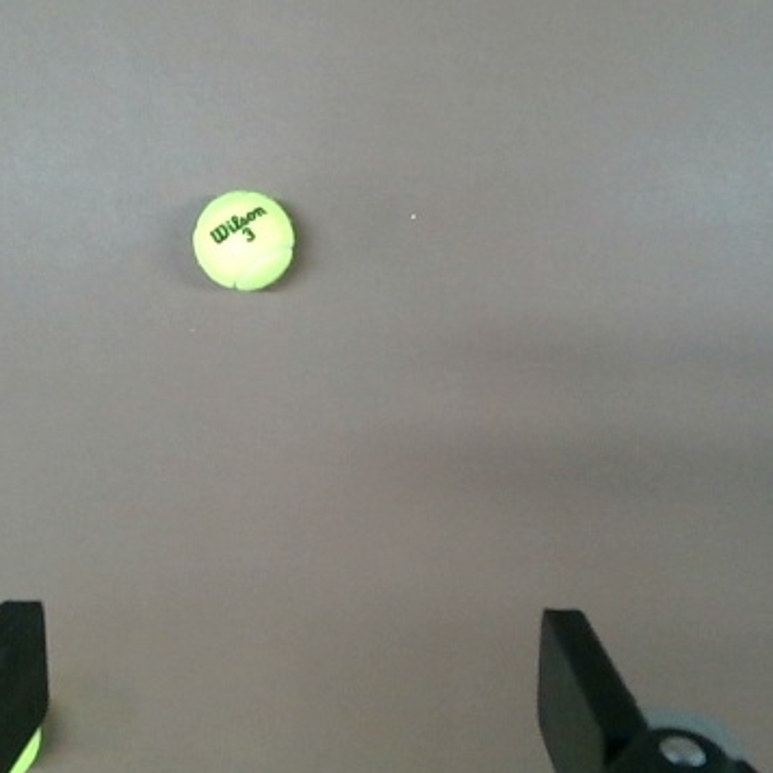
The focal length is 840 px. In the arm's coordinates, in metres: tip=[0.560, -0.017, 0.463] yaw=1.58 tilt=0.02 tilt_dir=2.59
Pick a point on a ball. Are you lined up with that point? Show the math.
Ball: at (245, 237)
Going straight down, the gripper lands at: (327, 377)
Error right in the image ≈ -0.051 m
Error up in the image ≈ 0.102 m
Image right, in the arm's axes = (cos(yaw), sin(yaw)) = (cos(1.58), sin(1.58)) = (-0.009, 1.000)
Image up, in the arm's axes = (-sin(yaw), cos(yaw)) = (-1.000, -0.009)
Move = error right * image right + error up * image up = -0.051 * (-0.009, 1.000) + 0.102 * (-1.000, -0.009) = (-0.102, -0.052) m
Goal = tip + move = (0.560, -0.017) + (-0.102, -0.052) = (0.458, -0.069) m
Length of the move = sqrt((-0.102)^2 + (-0.052)^2) = 0.114 m
Lined up (within 0.02 m)? 0.114 >= 0.02, so no
